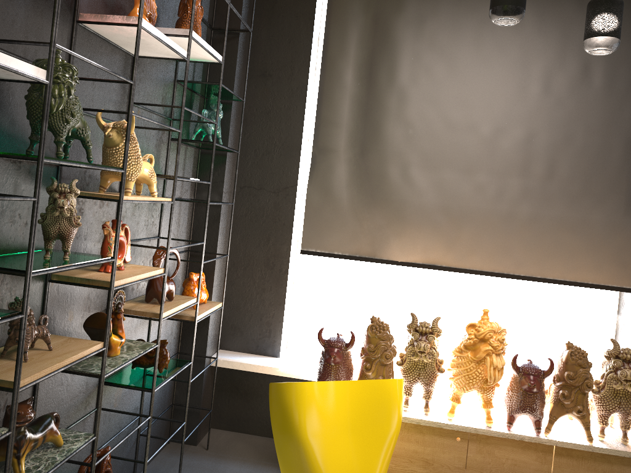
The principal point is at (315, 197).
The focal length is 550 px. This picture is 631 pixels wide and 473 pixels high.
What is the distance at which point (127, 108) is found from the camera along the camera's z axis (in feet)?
8.49

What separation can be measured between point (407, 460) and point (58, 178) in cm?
239

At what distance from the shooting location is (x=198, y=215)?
11.8 ft

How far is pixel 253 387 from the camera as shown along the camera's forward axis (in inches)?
151

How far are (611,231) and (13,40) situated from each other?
3.47 metres

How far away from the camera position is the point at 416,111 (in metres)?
3.70

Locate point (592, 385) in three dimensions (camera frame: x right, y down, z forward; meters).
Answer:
(1.48, 1.01, 2.92)

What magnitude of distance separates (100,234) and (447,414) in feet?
6.94

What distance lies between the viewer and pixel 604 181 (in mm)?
3546

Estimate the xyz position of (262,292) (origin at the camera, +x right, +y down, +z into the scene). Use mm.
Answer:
(-375, 675, 3837)

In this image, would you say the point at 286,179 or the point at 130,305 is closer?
the point at 130,305

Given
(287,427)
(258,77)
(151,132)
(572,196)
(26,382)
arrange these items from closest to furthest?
(26,382)
(287,427)
(151,132)
(572,196)
(258,77)

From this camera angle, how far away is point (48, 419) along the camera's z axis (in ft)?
6.24

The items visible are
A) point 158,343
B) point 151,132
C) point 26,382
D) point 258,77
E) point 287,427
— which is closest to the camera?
point 26,382

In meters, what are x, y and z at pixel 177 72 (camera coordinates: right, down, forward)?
(-0.78, -0.71, 3.10)

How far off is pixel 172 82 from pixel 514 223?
234 centimetres

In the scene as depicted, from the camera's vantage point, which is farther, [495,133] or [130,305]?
[495,133]

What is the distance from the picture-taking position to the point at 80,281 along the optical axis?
210cm

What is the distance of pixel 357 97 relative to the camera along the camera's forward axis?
380 cm

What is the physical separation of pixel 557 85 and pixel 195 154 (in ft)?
7.96

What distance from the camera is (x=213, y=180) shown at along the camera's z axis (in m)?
3.59

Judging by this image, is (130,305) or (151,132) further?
(151,132)

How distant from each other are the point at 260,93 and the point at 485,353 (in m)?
2.25
